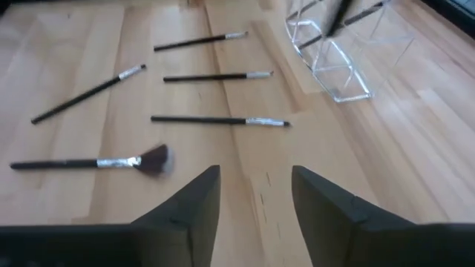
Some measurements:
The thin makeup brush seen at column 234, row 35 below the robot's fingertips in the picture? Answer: No
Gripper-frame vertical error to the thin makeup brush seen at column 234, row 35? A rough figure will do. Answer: Up 3 in
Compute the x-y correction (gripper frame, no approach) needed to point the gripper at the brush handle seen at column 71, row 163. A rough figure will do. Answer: Left 7 in, then down 2 in
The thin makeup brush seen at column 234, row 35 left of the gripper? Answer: Yes
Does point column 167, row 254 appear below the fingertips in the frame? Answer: Yes
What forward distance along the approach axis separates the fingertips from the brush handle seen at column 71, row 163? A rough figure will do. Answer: 4 in
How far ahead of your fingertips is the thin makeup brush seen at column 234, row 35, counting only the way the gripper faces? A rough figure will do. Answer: 11 in
